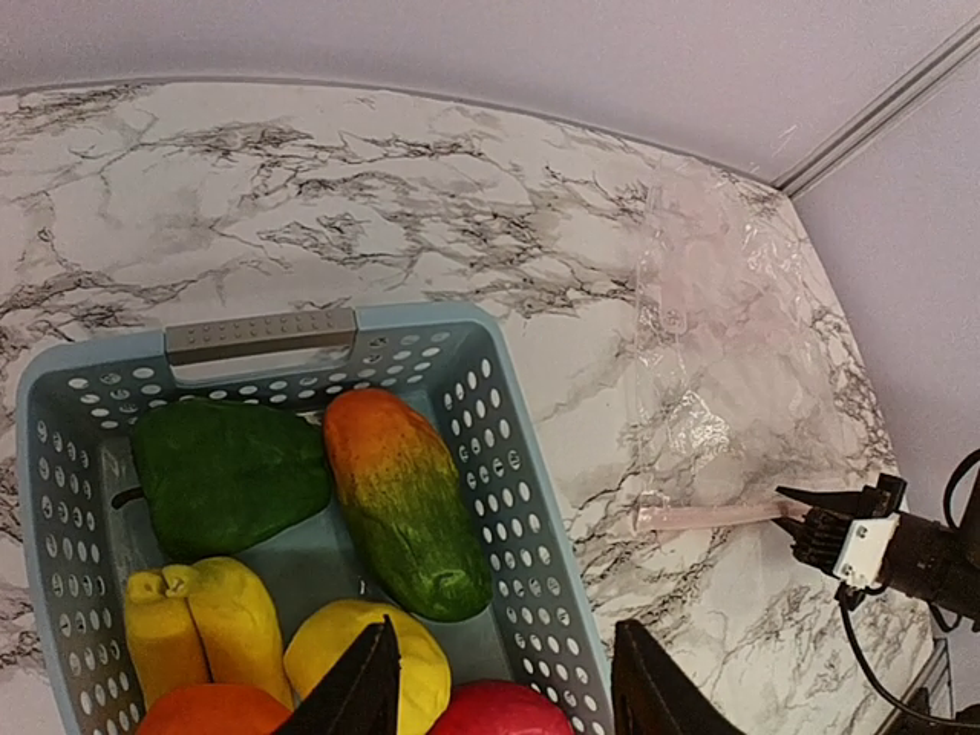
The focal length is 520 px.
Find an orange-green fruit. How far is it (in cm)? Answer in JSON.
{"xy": [409, 524], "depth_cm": 21.2}
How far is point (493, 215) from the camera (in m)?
0.383
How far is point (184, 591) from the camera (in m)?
0.157
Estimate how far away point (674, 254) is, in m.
0.464
